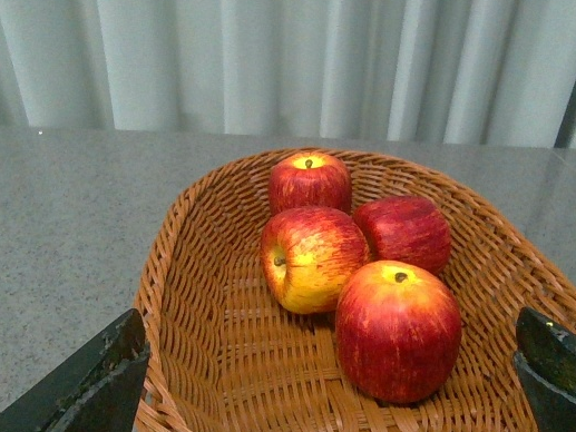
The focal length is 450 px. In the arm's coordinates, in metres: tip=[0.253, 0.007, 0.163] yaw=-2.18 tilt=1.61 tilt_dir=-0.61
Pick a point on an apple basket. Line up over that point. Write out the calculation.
Apple basket: at (216, 361)
Spot straight below the gripper: below the picture
Offset right in the picture ≈ -0.045 m
Offset up in the picture ≈ 0.113 m
Picture right, in the arm's axes = (cos(yaw), sin(yaw)) = (cos(-2.18), sin(-2.18)) = (-0.572, -0.820)
Picture up, in the arm's axes = (-sin(yaw), cos(yaw)) = (0.820, -0.572)
Move = offset right × picture right + offset up × picture up = -0.045 × (-0.572, -0.820) + 0.113 × (0.820, -0.572) = (0.118, -0.028) m
Target = tip + move = (0.253, 0.007) + (0.118, -0.028) = (0.371, -0.021) m
Distance to move = √(0.118² + (-0.028)²) = 0.121 m
Lined up already (within 0.02 m)? 0.121 ≥ 0.02, so no
